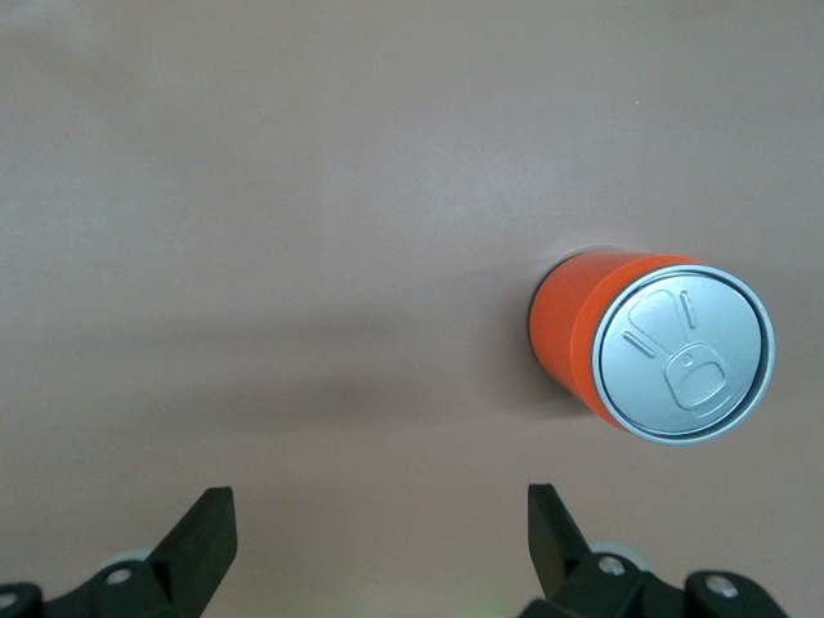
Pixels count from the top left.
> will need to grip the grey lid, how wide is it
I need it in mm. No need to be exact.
The real-world width of the grey lid is close to 164mm.
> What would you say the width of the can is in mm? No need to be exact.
The real-world width of the can is close to 165mm.
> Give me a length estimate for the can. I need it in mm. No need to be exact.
At its longest, the can measures roughly 254mm.
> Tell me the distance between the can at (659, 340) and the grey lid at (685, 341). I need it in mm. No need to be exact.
As the crow flies, the can at (659, 340) to the grey lid at (685, 341) is 23mm.
